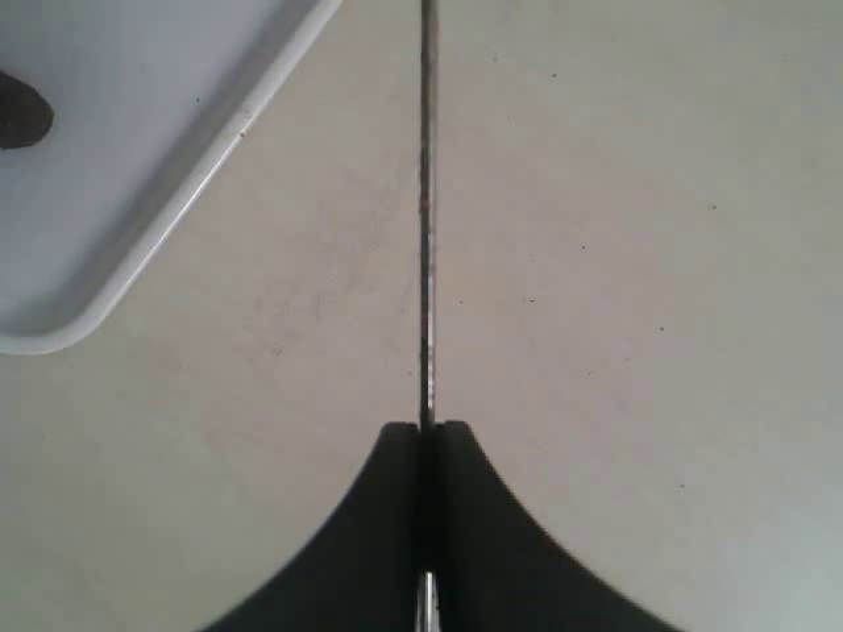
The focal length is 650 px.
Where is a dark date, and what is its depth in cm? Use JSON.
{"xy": [20, 113], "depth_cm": 21.6}
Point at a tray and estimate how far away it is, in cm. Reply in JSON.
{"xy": [157, 170], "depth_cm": 23.4}
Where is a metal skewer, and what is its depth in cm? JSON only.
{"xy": [426, 198], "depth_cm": 23.9}
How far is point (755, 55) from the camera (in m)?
0.25
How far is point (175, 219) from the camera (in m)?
0.23
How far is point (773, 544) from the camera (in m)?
0.25
